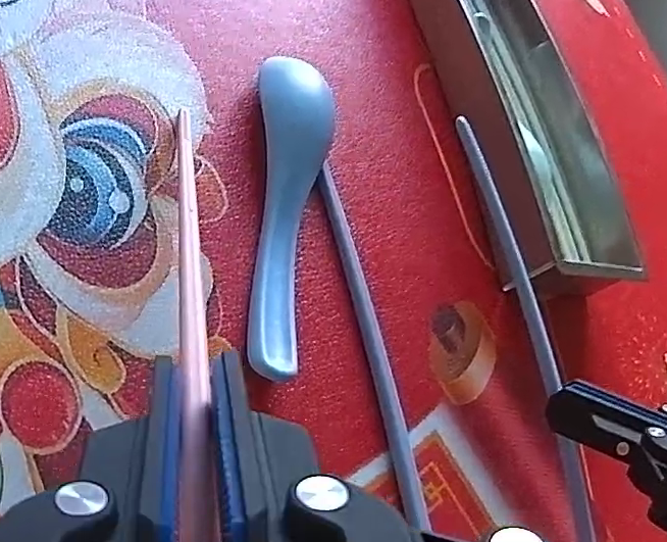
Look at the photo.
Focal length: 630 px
[request] Pixel (110, 407) or pixel (375, 162): which one is nearer the camera?
[reply] Pixel (110, 407) is closer.
[request] I want to know how far pixel (613, 126) is from the camera.
[reply] It's 0.485 m away.
[request] Camera distance of pixel (122, 441)?
[reply] Pixel (122, 441) sits about 0.091 m away.
[request] farther from camera: pixel (312, 526) or pixel (466, 173)?
[reply] Farther: pixel (466, 173)
[request] Does pixel (391, 42) sit beyond the 0.8 m mark from the camera?
[reply] no
[request] Estimate how far pixel (122, 441) lies from pixel (613, 126) in the physical scene.
[reply] approx 0.499 m
